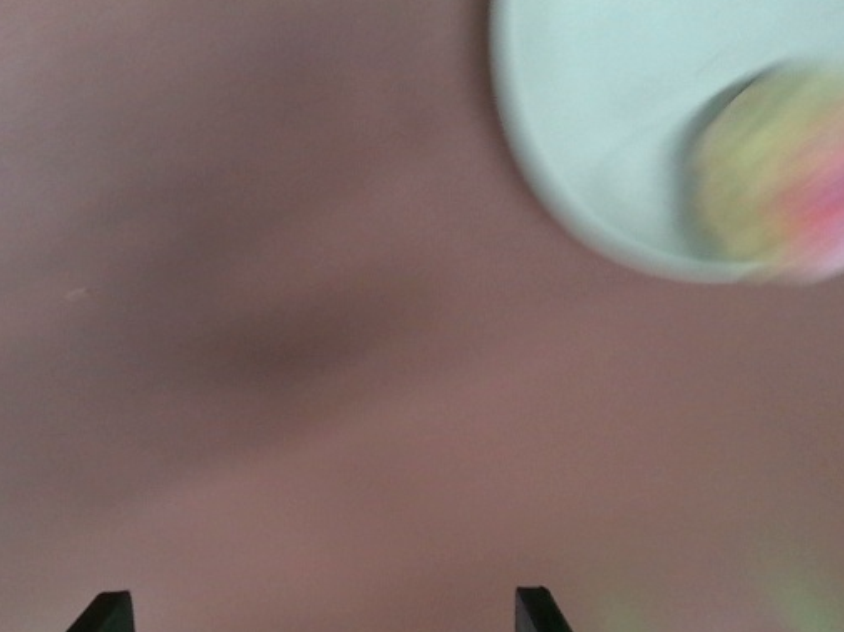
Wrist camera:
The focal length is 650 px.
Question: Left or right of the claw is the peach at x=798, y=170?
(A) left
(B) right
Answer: B

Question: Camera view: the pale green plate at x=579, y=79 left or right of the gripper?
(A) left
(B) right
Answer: B

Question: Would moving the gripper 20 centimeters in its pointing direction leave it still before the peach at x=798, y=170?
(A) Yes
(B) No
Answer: B

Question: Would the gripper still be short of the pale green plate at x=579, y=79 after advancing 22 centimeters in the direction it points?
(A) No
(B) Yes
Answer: A

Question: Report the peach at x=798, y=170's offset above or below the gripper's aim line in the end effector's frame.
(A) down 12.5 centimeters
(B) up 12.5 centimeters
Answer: B

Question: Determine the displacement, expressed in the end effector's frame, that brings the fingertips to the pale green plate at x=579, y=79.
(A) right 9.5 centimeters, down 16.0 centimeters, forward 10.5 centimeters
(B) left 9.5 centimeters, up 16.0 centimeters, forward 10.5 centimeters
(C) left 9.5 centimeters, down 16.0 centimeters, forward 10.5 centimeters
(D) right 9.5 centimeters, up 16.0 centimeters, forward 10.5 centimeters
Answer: D

